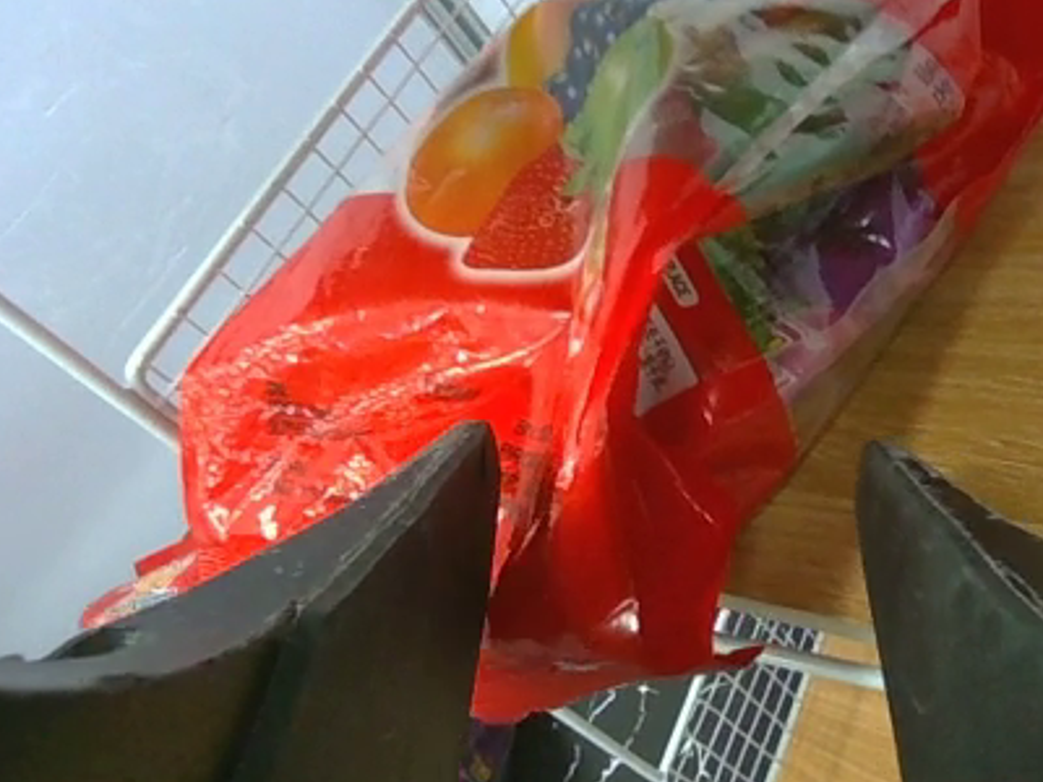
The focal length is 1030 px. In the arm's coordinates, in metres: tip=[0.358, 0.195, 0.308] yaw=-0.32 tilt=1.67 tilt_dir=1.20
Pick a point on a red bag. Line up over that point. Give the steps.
Red bag: at (647, 238)
Where the gripper would land: (665, 459)
Error right in the picture: about 0.015 m
Error up in the picture: about 0.010 m
Picture right, in the arm's axes = (cos(yaw), sin(yaw)) = (cos(-0.32), sin(-0.32)) = (0.949, -0.315)
Picture up, in the arm's axes = (-sin(yaw), cos(yaw)) = (0.315, 0.949)
Move = error right * picture right + error up * picture up = 0.015 * (0.949, -0.315) + 0.010 * (0.315, 0.949) = (0.017, 0.005) m
Target = tip + move = (0.358, 0.195) + (0.017, 0.005) = (0.375, 0.200) m
Length of the move = sqrt(0.017^2 + 0.005^2) = 0.018 m
Lined up before moving (within 0.02 m)? 0.018 < 0.02, so yes
